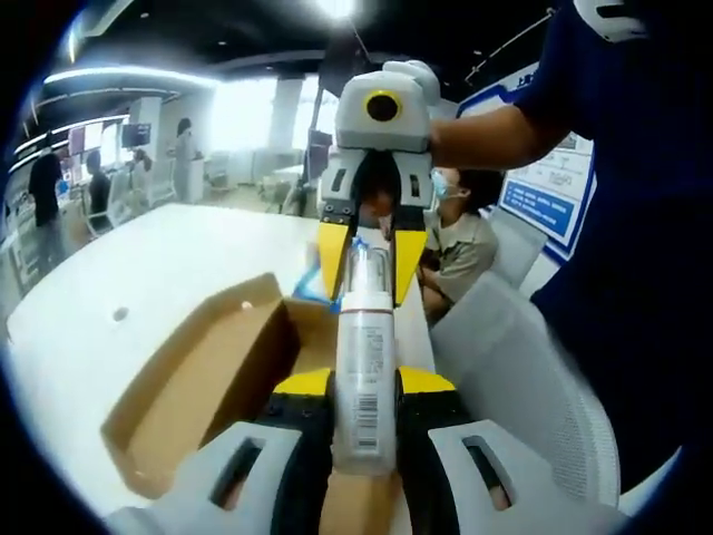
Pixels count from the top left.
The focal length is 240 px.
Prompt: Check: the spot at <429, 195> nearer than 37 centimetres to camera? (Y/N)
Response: Y.

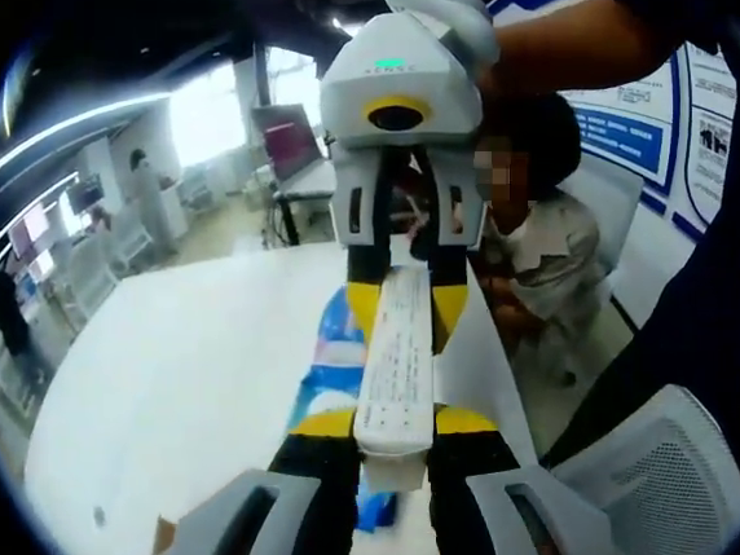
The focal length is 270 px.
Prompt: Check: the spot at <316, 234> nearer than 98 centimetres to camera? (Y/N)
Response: N.

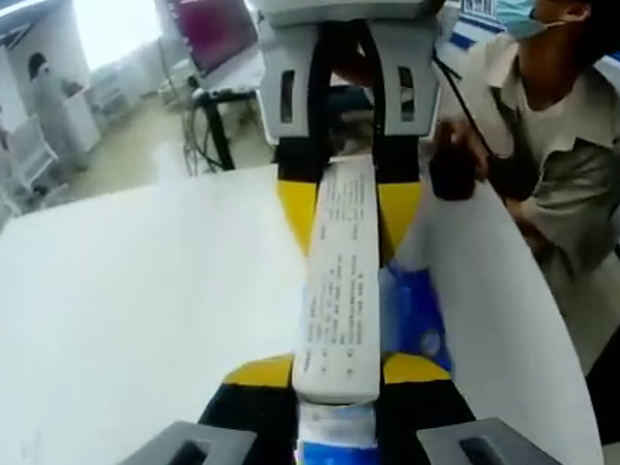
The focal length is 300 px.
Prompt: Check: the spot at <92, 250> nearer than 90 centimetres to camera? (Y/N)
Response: Y.

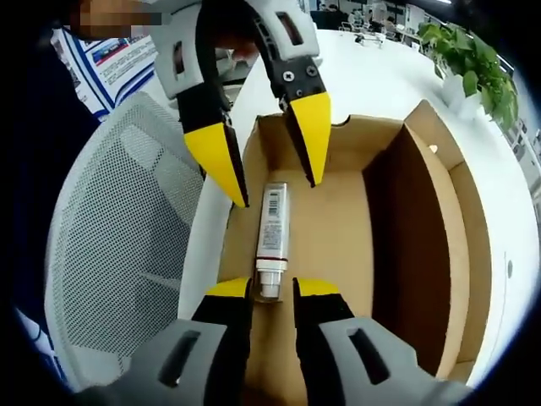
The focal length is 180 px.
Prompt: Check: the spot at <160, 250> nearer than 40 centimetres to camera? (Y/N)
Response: Y.

